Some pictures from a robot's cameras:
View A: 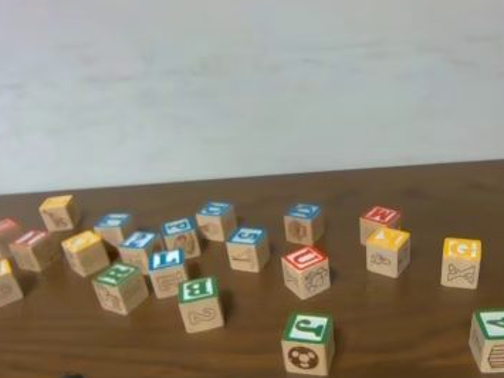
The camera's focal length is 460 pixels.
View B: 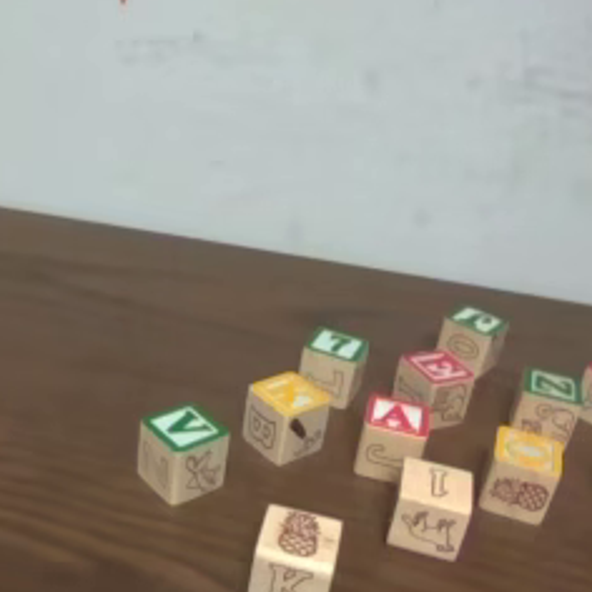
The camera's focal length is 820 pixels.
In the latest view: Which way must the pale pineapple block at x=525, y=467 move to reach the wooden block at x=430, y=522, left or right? Left.
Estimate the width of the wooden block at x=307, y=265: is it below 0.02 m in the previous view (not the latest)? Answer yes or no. No.
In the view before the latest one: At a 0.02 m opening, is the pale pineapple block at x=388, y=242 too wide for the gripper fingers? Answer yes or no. Yes.
